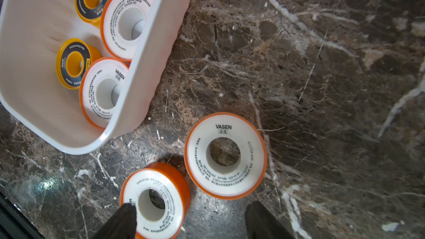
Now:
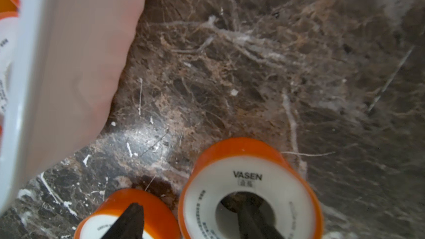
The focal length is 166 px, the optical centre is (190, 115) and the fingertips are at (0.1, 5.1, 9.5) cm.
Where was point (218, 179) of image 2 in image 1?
[207, 130]
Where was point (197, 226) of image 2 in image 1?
[195, 163]
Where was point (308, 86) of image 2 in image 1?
[262, 88]
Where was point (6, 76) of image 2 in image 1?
[97, 88]
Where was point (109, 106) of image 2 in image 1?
[148, 106]
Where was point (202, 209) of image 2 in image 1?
[198, 151]
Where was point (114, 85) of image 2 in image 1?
[153, 92]
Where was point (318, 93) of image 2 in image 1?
[268, 92]
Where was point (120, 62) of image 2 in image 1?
[157, 78]
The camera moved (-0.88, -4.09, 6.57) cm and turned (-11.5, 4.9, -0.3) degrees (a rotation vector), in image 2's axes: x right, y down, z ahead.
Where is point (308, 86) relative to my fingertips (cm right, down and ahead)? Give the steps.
Match in image 1: (262, 88)
Lens distortion: small
Without the rotation = (262, 88) rotated by (11.5, -4.9, 0.3) degrees = (249, 54)
Parallax in x = 249 - 308 = -59 px
Pixels from centre = 249 - 190 = 59 px
Depth = (focal length * move right - pixels from centre * move ahead) / parallax = (166 * (-0.88) - 59 * 6.57) / (-59) = (-146.08 - 387.63) / (-59) = -533.71 / (-59) = 9.0 cm
Right of the camera = (x - centre x) * depth / focal length = (308 - 190) * 9.0 / 166 = 6.4 cm
Down from the camera = (y - centre y) * depth / focal length = (86 - 115) * 9.0 / 166 = -1.6 cm
From the fingertips = (right, down, depth) - fingertips = (6.4, -1.6, 9.0) - (0.1, 5.1, 9.5) = (6.3, -6.7, -0.5) cm
Would the fingertips close on that exact spot? no
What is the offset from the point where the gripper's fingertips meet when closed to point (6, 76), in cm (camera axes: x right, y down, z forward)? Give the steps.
Match in image 1: (97, 88)
Lens distortion: small
Without the rotation = (97, 88) rotated by (11.5, -4.9, 0.3) degrees = (71, 49)
Parallax in x = 71 - 6 = 65 px
Pixels from centre = 71 - 190 = -119 px
Depth = (focal length * move right - pixels from centre * move ahead) / parallax = (166 * (-0.88) - (-119) * 6.57) / 65 = (-146.08 - (-781.83)) / 65 = 635.75 / 65 = 9.8 cm
Right of the camera = (x - centre x) * depth / focal length = (6 - 190) * 9.8 / 166 = -10.9 cm
Down from the camera = (y - centre y) * depth / focal length = (76 - 115) * 9.8 / 166 = -2.3 cm
From the fingertips = (right, down, depth) - fingertips = (-10.9, -2.3, 9.8) - (0.1, 5.1, 9.5) = (-11.0, -7.4, 0.3) cm
Would the fingertips close on that exact spot? no
